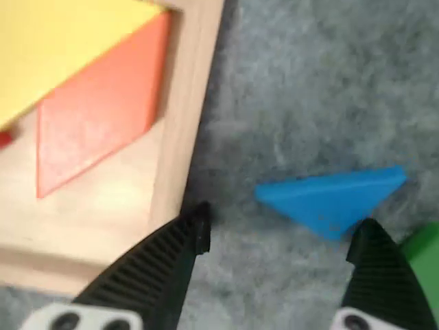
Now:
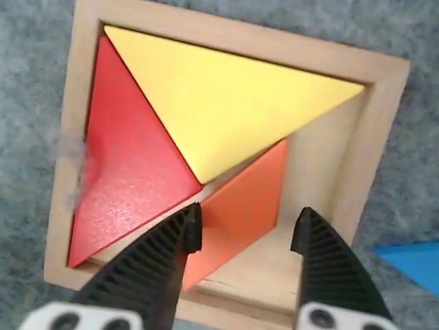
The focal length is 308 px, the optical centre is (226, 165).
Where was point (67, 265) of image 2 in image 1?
out of view
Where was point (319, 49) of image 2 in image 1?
out of view
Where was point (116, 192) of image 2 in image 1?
out of view
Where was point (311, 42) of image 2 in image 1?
out of view
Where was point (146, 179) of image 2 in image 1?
out of view
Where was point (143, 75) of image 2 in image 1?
out of view
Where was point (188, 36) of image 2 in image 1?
out of view
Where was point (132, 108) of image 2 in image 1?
out of view
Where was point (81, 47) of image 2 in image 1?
out of view
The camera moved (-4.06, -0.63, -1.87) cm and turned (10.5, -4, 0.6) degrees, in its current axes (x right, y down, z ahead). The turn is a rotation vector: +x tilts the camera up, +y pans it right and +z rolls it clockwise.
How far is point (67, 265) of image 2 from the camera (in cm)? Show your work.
Same point in image 1: out of view, so can't triangulate
Estimated depth: about 13.3 cm
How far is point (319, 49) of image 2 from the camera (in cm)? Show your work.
Same point in image 1: out of view, so can't triangulate
Estimated depth: about 10.7 cm
